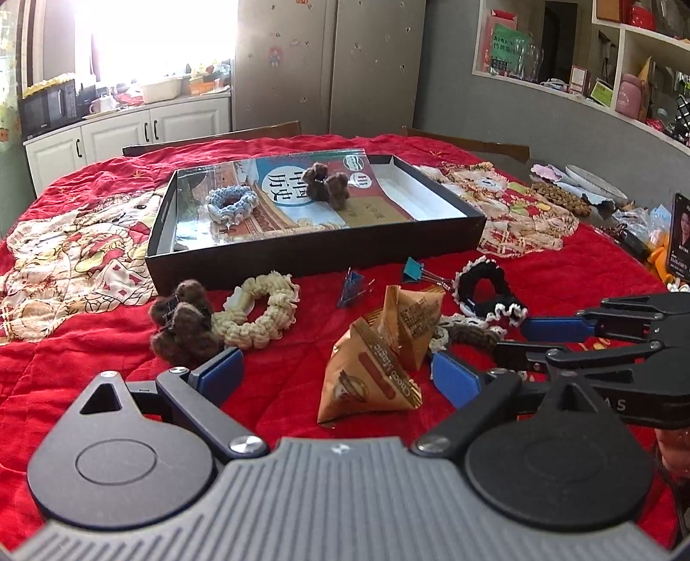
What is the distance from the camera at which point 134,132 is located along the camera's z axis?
1.355 meters

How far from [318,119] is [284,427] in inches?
57.46

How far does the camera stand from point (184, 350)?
6.89 inches

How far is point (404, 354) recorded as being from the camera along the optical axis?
19.5 cm

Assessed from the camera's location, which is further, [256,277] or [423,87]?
[423,87]

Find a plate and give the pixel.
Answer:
(595,181)

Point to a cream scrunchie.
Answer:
[259, 315]

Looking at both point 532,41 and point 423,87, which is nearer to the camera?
point 532,41

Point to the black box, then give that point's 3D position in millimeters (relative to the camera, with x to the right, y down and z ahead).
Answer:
(311, 259), at (-25, -12, 259)

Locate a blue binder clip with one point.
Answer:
(352, 287)

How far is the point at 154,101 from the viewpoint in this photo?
1376 millimetres

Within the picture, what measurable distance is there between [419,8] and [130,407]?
1790 millimetres

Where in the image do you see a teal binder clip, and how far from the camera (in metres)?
[414, 270], 0.276 metres

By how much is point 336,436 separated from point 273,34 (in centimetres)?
146.4

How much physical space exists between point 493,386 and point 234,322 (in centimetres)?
17.1

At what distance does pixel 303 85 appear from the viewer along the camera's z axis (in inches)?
49.40

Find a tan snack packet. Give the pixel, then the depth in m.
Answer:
[371, 376], 0.157 m

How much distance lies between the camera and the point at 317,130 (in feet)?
4.609

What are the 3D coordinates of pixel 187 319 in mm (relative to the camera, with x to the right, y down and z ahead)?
(-91, 27, 172)

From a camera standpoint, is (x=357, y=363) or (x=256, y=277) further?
(x=256, y=277)

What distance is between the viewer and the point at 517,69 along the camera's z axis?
96.3 centimetres

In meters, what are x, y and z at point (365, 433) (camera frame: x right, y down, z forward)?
(0.013, 0.086, 0.159)

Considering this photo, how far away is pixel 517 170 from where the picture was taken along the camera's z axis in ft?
2.285
